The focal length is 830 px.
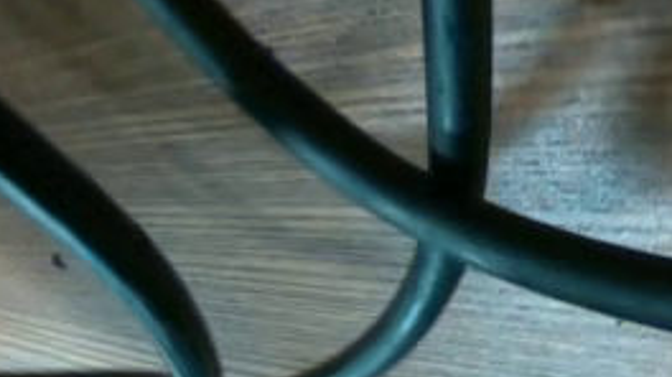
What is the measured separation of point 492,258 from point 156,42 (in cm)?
7.2

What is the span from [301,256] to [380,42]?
53 mm

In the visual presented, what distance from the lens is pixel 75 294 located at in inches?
8.57

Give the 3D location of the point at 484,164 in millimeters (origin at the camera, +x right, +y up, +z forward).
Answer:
(14, 2, 79)

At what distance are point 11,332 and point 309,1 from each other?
0.216 m

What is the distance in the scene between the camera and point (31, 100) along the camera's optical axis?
157 millimetres

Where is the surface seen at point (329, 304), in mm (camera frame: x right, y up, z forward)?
(-1, -21, 148)

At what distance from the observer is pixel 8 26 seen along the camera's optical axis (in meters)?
0.144

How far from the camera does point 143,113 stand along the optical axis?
13.9 cm

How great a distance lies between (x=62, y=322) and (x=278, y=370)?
88 mm

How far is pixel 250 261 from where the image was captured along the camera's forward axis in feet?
0.503

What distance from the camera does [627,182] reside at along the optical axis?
0.300 ft

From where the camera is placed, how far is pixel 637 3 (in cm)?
7.7

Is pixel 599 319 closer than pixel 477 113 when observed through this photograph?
No

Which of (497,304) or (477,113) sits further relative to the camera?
(497,304)

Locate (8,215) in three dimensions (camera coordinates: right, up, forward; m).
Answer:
(-0.077, -0.007, 0.203)

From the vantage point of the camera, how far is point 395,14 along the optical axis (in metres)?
0.094

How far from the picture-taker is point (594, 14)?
0.263 feet

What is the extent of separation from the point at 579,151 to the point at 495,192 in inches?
0.59

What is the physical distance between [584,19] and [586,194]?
2.4 centimetres
